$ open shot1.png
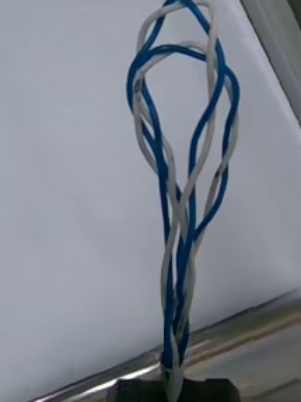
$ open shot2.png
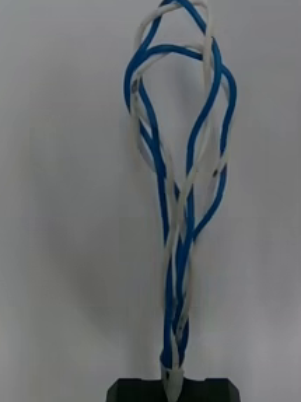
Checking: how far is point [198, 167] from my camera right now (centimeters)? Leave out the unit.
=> 10.8
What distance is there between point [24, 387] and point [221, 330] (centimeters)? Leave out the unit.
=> 4.6
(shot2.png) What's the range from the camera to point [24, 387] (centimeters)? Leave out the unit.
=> 13.0
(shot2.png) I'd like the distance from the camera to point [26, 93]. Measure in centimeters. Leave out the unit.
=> 10.5
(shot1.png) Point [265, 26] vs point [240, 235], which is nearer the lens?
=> point [265, 26]
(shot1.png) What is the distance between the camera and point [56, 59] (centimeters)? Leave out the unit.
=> 19.8
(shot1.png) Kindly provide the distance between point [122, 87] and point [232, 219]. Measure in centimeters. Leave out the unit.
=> 6.5
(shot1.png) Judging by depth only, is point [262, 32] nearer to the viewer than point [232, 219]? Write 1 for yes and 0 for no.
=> 1
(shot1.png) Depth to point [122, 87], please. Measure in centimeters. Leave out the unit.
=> 19.9
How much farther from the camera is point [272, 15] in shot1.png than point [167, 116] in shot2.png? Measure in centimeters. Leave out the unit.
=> 7.0
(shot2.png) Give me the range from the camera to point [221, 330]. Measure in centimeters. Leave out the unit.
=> 12.1
